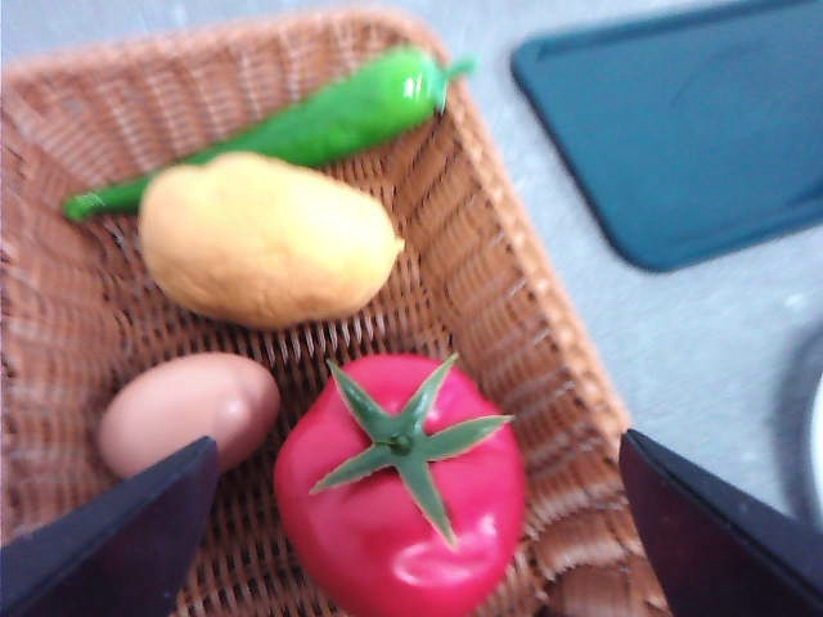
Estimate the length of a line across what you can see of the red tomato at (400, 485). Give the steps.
Actual size: about 7.6 cm
Edge pixels: (274, 485), (525, 485)
Size in the image = 525 - 274 = 251 px
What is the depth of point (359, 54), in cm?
26.6
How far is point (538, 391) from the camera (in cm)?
21.4
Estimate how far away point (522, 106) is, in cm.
33.3
